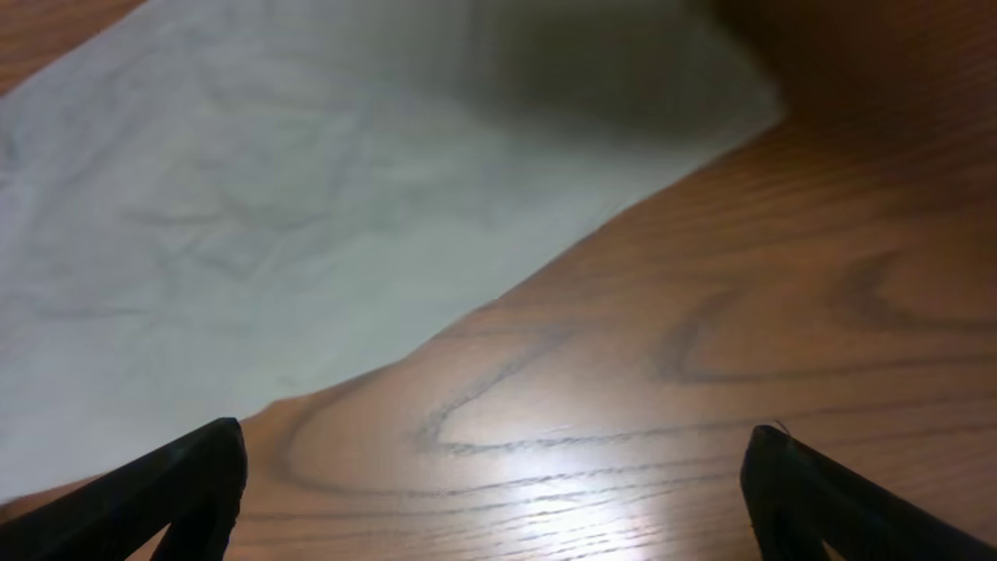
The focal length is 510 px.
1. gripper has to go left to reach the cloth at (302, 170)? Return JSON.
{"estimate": true}
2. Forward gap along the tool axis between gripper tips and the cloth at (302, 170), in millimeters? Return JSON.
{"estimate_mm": 211}
